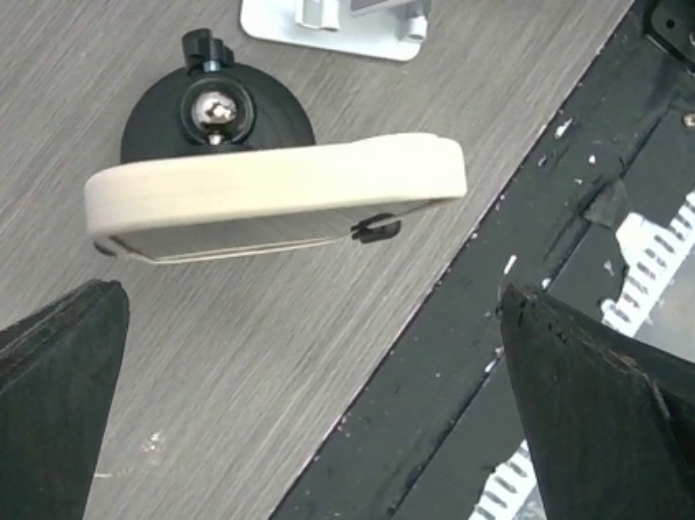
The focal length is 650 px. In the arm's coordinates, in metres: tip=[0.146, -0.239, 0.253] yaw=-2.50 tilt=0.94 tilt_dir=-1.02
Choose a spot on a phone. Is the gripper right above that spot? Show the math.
Phone: at (277, 183)
Where the gripper would land: (262, 263)
Gap right in the image ≈ -0.010 m, ignoring height (the point only appears right of the landing spot because of the viewpoint)
Gap up in the image ≈ 0.021 m
Image right, in the arm's axes = (cos(yaw), sin(yaw)) = (cos(-2.50), sin(-2.50)) = (-0.801, -0.598)
Image up, in the arm's axes = (-sin(yaw), cos(yaw)) = (0.598, -0.801)
Move = gap right × image right + gap up × image up = -0.010 × (-0.801, -0.598) + 0.021 × (0.598, -0.801) = (0.021, -0.011) m
Target = tip + move = (0.146, -0.239) + (0.021, -0.011) = (0.167, -0.250) m
Distance to move = √(0.021² + (-0.011)²) = 0.024 m
Lined up (within 0.02 m)? 0.024 ≥ 0.02, so no
